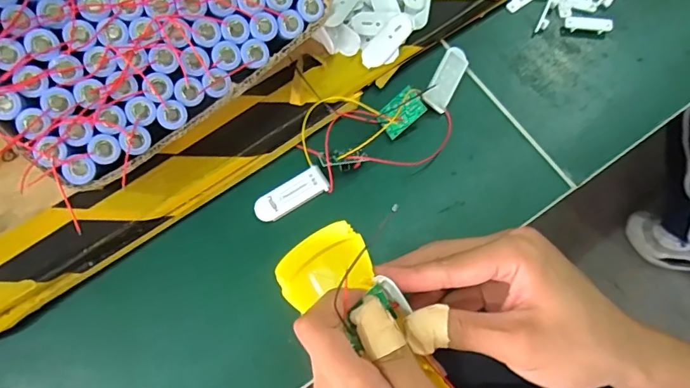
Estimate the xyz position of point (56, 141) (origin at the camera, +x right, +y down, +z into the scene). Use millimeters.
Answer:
(-171, -31, 281)

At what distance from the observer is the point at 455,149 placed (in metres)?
0.366

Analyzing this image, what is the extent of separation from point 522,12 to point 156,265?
0.358m

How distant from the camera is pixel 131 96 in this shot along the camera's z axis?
0.293 meters

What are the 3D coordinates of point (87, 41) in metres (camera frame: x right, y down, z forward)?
(-0.154, -0.092, 0.285)

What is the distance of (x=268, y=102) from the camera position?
0.369 m

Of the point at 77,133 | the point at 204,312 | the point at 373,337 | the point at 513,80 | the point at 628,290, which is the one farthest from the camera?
the point at 628,290

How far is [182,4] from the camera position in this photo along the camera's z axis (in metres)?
0.296

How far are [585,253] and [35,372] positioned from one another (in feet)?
3.460

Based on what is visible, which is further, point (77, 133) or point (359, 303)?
point (77, 133)

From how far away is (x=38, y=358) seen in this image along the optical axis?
1.092 ft

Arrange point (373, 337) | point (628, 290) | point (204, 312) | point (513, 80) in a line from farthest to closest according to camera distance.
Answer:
point (628, 290), point (513, 80), point (204, 312), point (373, 337)

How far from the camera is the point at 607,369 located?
9.40 inches

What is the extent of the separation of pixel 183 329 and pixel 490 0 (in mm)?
350

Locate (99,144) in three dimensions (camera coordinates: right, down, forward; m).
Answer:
(-0.149, -0.030, 0.287)

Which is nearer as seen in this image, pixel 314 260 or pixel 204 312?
pixel 314 260

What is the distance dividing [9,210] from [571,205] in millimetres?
1043

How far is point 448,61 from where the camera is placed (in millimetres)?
378

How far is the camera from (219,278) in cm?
34.7

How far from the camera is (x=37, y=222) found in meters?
0.349

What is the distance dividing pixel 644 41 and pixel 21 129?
17.84 inches

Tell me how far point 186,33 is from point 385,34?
0.154 m

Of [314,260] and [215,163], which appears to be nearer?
[314,260]
